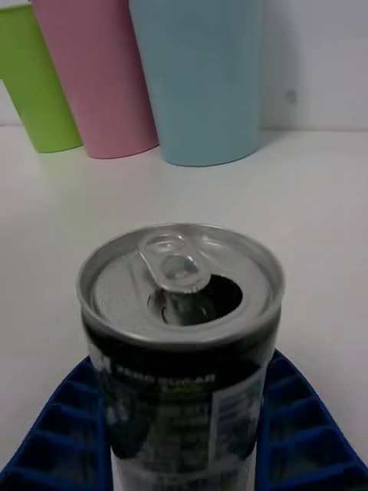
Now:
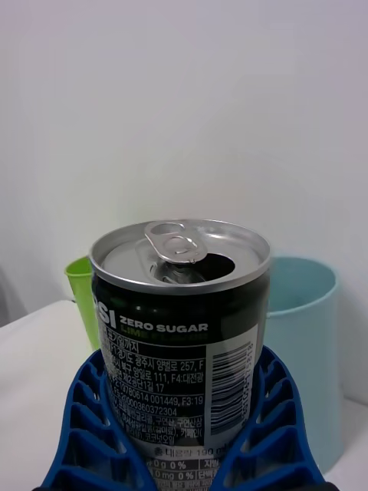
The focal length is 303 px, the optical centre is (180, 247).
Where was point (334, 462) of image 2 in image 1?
[251, 152]
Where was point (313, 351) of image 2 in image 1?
[236, 6]
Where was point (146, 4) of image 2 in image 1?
out of view
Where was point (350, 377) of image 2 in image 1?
[272, 103]
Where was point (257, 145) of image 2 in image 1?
out of view
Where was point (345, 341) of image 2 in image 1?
[269, 61]
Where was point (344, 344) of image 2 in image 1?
[268, 64]
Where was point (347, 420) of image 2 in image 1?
[266, 137]
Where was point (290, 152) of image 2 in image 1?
out of view
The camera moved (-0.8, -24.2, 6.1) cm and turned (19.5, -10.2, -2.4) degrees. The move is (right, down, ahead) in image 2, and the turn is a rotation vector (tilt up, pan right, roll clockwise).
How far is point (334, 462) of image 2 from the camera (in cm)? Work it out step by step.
Same point in image 1: (251, 152)
Lens distortion: too large to triangulate
Depth ≈ 35.8 cm
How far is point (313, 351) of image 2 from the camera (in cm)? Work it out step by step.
Same point in image 1: (236, 6)
Lens distortion: too large to triangulate
Depth ≈ 30.7 cm
